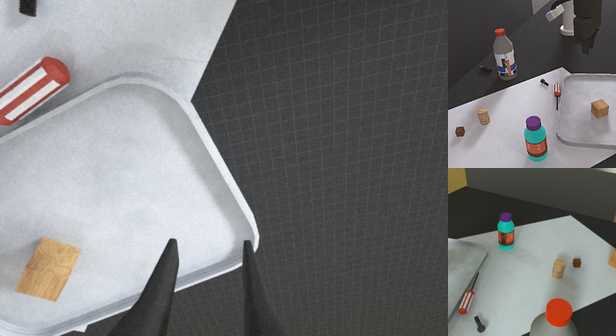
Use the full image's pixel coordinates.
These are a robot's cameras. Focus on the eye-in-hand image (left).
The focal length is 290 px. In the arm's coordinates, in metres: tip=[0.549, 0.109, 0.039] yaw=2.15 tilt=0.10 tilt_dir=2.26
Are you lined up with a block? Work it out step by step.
Block: at (48, 269)
Spot straight below the gripper: (205, 149)
Gap right in the picture ≈ -0.120 m
Gap up in the picture ≈ -0.084 m
Picture right, in the arm's axes = (cos(yaw), sin(yaw)) = (cos(2.15), sin(2.15)) = (-0.547, 0.837)
Picture up, in the arm's axes = (-sin(yaw), cos(yaw)) = (-0.837, -0.547)
Move = gap right × picture right + gap up × picture up = -0.120 × (-0.547, 0.837) + (-0.084) × (-0.837, -0.547) = (0.136, -0.054) m
Target = tip + move = (0.549, 0.109) + (0.136, -0.054) = (0.685, 0.055) m
Distance to move = √(0.136² + (-0.054)²) = 0.146 m
Lined up (within 0.02 m)? 0.146 ≥ 0.02, so no
